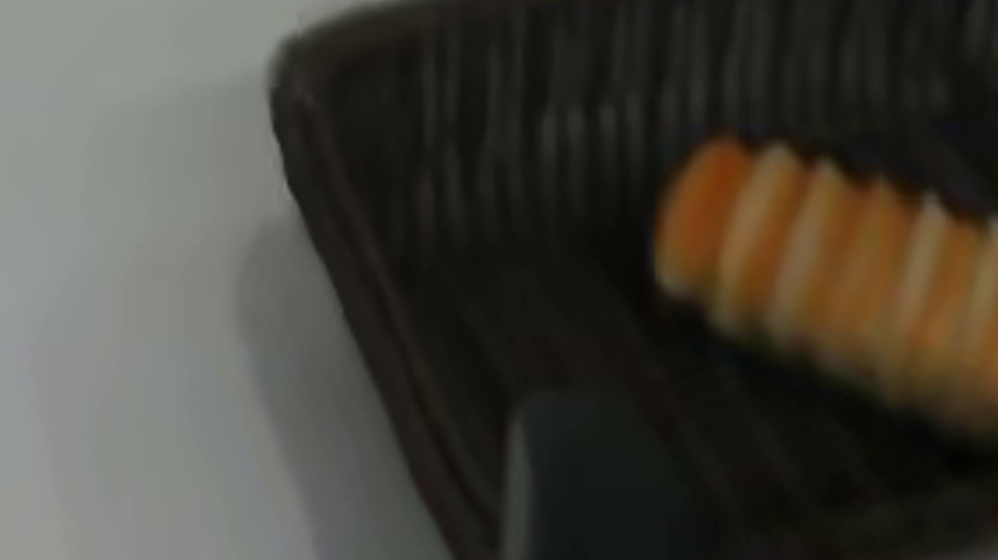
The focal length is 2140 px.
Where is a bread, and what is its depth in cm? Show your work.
Location: (926, 299)
Opposite edges: (886, 402), (960, 213)
Apparent size = √((960 − 886)² + (402 − 213)²) = 203 px
True size ≈ 5.9 cm
Depth = focal length × true size / apparent size = 2140 × 5.9 / 203 = 62.2 cm
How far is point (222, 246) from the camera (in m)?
0.684
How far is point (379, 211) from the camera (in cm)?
65.6
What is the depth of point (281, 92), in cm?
60.0
